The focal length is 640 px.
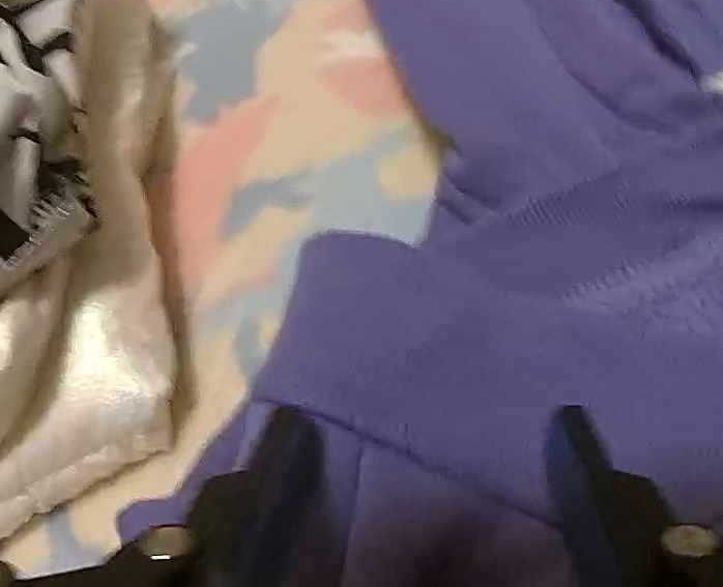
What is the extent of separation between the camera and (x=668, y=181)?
0.577ft

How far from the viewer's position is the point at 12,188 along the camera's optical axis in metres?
0.171

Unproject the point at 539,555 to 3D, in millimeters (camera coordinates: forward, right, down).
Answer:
(146, 43, 66)

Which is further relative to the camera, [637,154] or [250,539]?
[637,154]

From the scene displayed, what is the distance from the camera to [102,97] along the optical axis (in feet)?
0.880

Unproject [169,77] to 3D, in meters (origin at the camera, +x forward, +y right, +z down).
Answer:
(0.341, -0.113, -0.122)

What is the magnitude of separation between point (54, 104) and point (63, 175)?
0.093 ft

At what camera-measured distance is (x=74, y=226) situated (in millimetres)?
192

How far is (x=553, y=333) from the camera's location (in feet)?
0.552

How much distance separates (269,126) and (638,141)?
0.171 m

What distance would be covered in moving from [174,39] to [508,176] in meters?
0.257

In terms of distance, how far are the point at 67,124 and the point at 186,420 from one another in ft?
0.381

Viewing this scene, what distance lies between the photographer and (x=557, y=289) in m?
0.181

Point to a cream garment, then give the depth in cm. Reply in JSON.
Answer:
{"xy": [73, 402], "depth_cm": 20.5}

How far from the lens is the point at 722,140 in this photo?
175 millimetres

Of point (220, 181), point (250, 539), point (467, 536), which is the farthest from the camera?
point (220, 181)

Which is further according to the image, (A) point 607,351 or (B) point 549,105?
(B) point 549,105

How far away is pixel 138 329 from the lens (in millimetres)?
223
